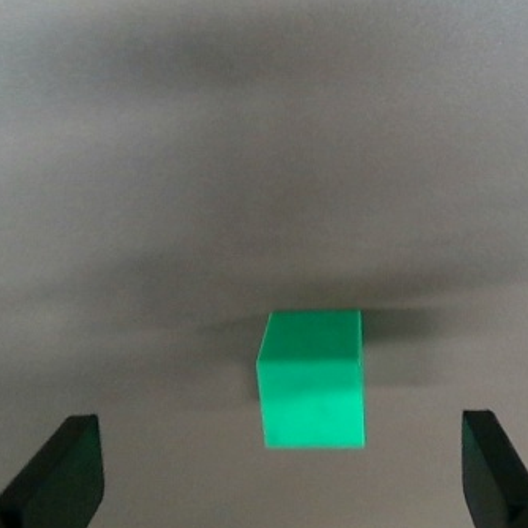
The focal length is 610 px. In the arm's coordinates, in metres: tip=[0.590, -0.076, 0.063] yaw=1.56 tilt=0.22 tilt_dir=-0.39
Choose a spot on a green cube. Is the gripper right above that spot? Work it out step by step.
Green cube: at (312, 381)
Spot straight below the gripper: (309, 290)
Offset right in the picture: about 0.004 m
Offset up in the picture: about -0.018 m
Picture right, in the arm's axes = (cos(yaw), sin(yaw)) = (cos(1.56), sin(1.56)) = (0.011, 1.000)
Picture up, in the arm's axes = (-sin(yaw), cos(yaw)) = (-1.000, 0.011)
Move = offset right * picture right + offset up * picture up = 0.004 * (0.011, 1.000) + (-0.018) * (-1.000, 0.011) = (0.018, 0.004) m
New position = tip + move = (0.590, -0.076) + (0.018, 0.004) = (0.608, -0.072) m
Length of the move = sqrt(0.018^2 + 0.004^2) = 0.018 m
Lined up (within 0.02 m)? 0.018 < 0.02, so yes
